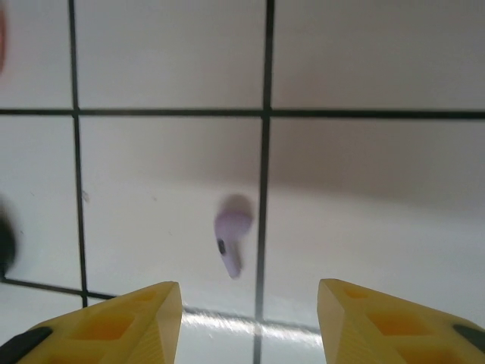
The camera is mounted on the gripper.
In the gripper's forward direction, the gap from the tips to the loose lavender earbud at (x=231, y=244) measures 48 mm.
